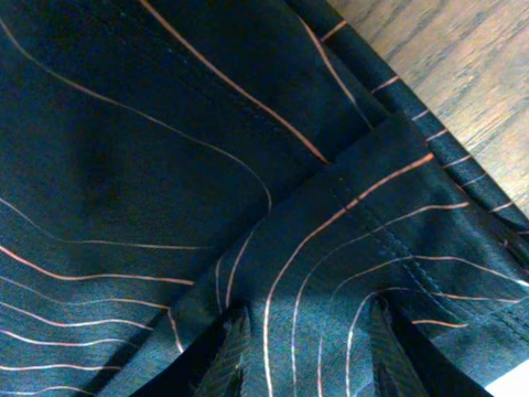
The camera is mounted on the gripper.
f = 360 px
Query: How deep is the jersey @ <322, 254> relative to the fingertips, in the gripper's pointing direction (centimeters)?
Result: 0.7 centimetres.
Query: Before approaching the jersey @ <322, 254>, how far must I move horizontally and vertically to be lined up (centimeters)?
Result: Right 0.4 centimetres, then up 1.9 centimetres.
